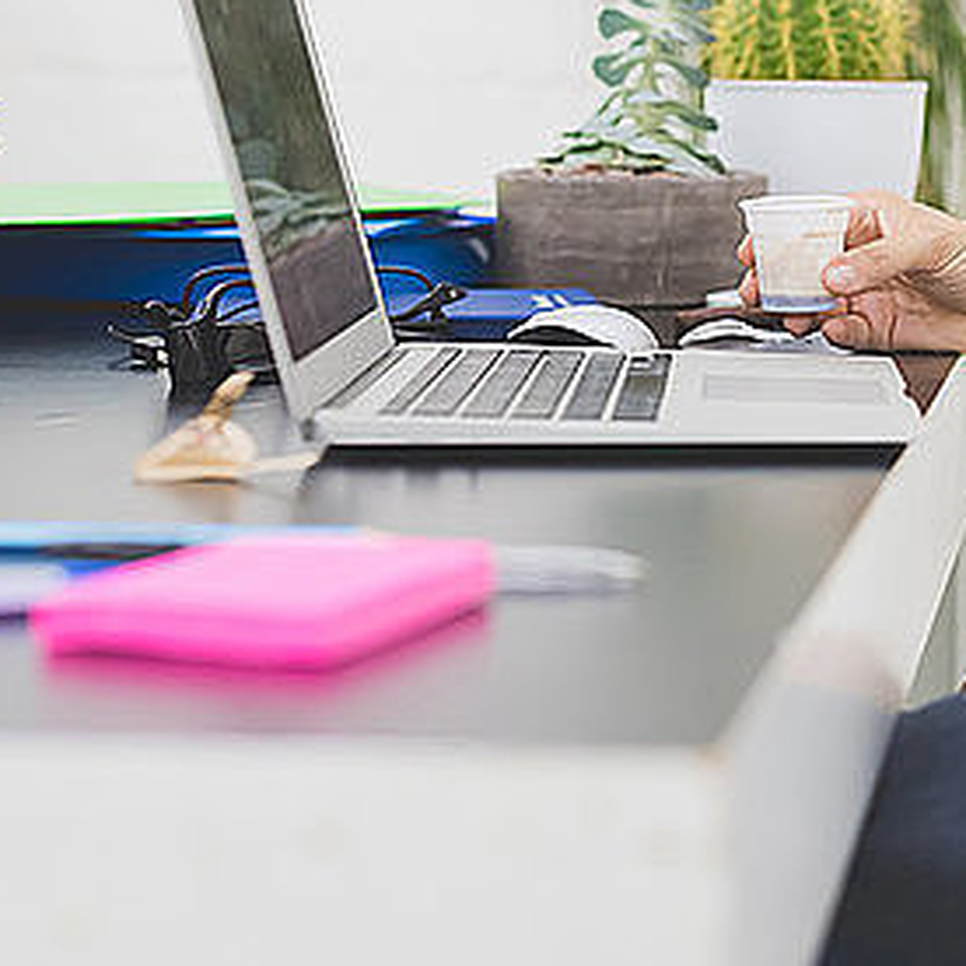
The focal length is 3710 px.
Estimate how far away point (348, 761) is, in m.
0.66
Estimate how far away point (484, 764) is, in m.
0.66
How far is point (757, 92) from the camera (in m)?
1.47
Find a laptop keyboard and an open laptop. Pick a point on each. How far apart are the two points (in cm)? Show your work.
Laptop keyboard: pixel (537, 386), depth ≈ 103.5 cm
Open laptop: pixel (341, 274), depth ≈ 107.6 cm
Gap across the image ≈ 6.6 cm
Depth gap = 107.6 - 103.5 = 4.1 cm
Total distance = sqrt(gap across the image^2 + depth gap^2) = sqrt(6.6^2 + 4.1^2) = 7.8 cm
